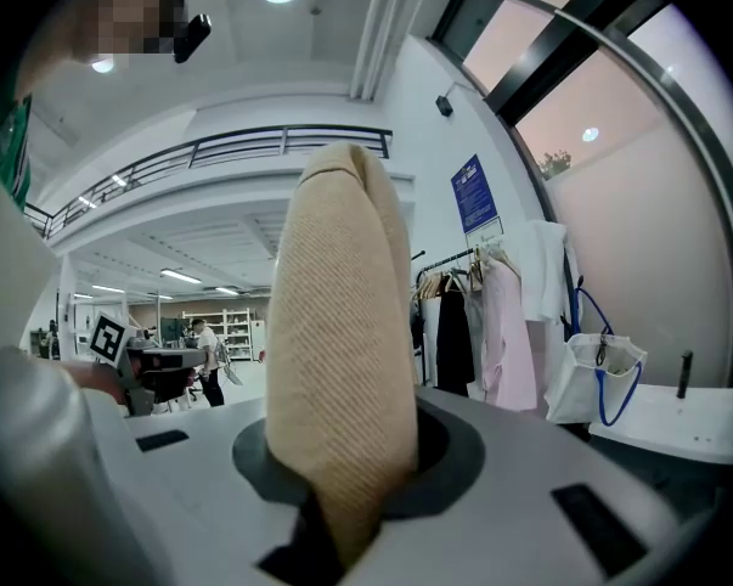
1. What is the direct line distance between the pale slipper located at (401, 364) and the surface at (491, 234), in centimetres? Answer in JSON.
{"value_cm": null}
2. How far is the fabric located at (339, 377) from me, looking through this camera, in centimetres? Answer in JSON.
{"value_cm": 6.5}
